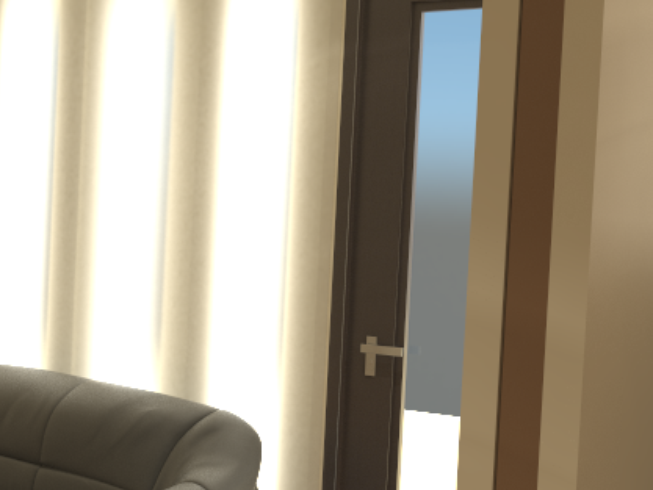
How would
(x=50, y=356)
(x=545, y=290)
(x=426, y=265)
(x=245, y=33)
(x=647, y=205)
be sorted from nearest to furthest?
(x=545, y=290)
(x=647, y=205)
(x=426, y=265)
(x=245, y=33)
(x=50, y=356)

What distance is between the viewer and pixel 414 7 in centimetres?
459

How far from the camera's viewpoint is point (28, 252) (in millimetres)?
5390

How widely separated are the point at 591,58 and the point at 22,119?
447 centimetres

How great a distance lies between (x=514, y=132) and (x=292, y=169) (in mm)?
3533

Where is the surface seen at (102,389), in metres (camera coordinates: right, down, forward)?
(-0.79, 0.51, 4.82)

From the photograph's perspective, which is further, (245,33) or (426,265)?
(245,33)

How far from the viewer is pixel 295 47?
4757mm

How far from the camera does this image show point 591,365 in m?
1.21

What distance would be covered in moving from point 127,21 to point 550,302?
4.14m

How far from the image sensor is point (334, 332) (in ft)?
15.3

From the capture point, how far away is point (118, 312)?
16.9ft

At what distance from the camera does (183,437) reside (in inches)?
180

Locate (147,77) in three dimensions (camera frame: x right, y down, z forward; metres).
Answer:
(-0.66, -0.62, 5.09)

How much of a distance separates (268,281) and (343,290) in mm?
292

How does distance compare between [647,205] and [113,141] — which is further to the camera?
[113,141]

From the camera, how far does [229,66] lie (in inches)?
193

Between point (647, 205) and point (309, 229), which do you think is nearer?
point (647, 205)

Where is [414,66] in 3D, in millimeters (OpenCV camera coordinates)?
(280, -578, 4580)

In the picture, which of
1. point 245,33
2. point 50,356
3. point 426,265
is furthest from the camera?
point 50,356

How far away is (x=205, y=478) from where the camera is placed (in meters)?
4.36

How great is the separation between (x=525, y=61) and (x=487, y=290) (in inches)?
7.9

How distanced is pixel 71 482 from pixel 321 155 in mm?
1401
